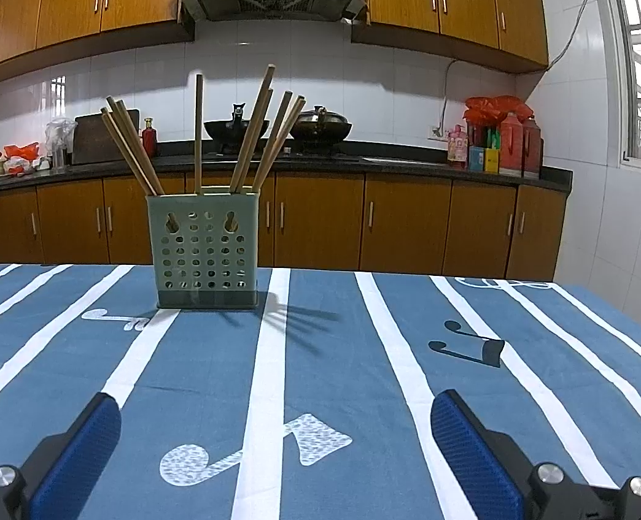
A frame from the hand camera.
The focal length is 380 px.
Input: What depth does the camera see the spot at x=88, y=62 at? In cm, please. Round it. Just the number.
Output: 173
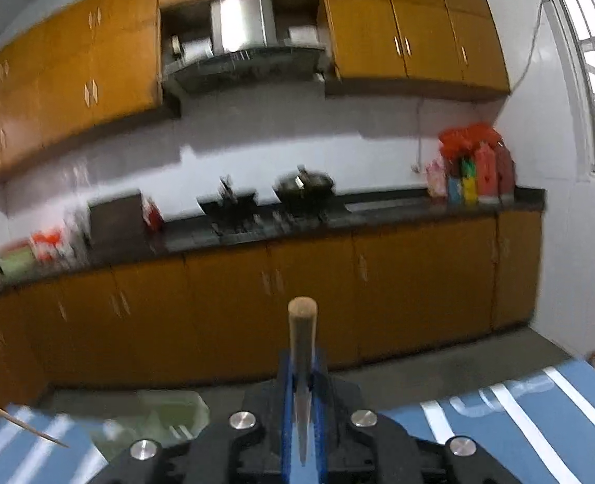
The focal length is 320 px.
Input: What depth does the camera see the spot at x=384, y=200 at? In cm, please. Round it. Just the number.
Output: 195
